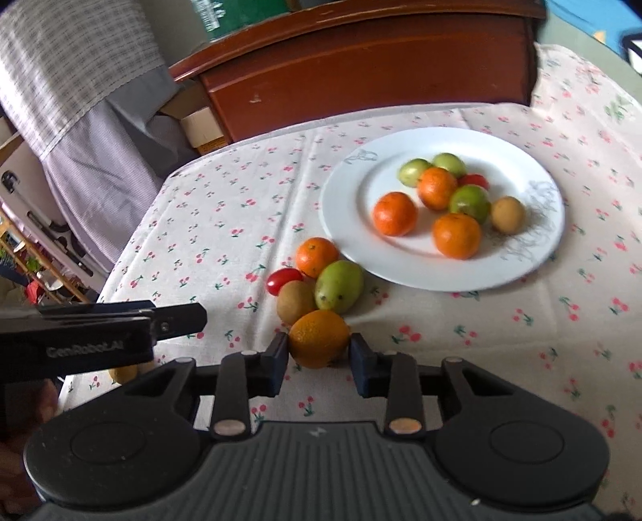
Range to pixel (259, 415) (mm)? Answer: 162mm
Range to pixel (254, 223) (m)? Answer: 0.286m
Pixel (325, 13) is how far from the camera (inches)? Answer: 9.3in
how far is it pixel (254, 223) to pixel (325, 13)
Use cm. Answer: 25.2cm
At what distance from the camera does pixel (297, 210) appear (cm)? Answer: 27.6cm
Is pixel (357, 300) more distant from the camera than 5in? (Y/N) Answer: Y
